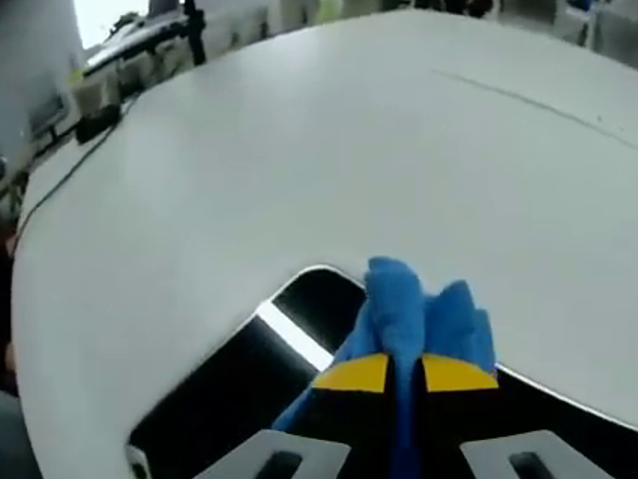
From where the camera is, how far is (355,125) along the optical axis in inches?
10.96

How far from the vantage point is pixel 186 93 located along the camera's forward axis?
44.0cm

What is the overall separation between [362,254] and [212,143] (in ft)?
0.684

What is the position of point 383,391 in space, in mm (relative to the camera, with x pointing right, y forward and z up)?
(16, 80, -43)

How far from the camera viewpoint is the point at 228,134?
12.08 inches

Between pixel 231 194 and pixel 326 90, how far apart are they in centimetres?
19.5

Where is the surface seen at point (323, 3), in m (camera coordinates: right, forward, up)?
(-0.098, 3.035, 2.776)

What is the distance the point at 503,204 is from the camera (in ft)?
0.600

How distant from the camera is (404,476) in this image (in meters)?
0.074

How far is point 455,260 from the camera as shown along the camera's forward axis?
163mm

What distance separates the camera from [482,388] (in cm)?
7.4

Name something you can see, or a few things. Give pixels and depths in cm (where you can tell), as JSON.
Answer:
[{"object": "flat rectangular mirror", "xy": [222, 395]}, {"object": "table", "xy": [521, 192], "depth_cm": 18.8}, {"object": "bunched blue cloth", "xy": [410, 305], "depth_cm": 11.5}]

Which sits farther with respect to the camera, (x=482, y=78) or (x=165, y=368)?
(x=482, y=78)

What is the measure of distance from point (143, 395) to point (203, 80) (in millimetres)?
500

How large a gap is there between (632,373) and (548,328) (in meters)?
0.059

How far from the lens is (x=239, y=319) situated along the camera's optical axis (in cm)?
16.2

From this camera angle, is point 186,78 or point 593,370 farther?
point 186,78

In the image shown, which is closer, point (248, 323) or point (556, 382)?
point (556, 382)
